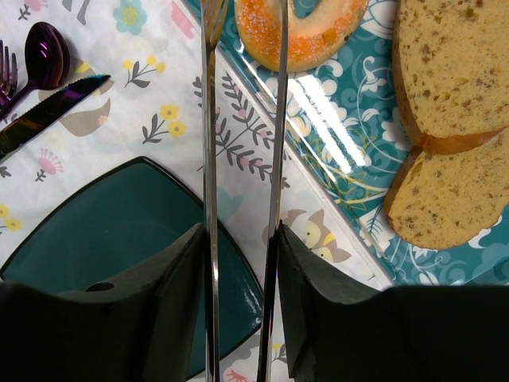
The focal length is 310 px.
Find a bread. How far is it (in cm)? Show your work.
Location: (442, 198)
Endpoints: (443, 155), (460, 244)
Span in pixels = sqrt((460 - 443)^2 + (244 - 155)^2) = 91 px
Actual span: about 6.9 cm
Distance = focal length * actual span / span in pixels = 310 * 6.9 / 91 = 23.5 cm
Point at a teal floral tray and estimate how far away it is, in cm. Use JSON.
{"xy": [351, 141], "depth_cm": 24.4}
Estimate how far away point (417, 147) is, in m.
0.230
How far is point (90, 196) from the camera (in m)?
0.247
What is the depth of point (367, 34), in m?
0.227
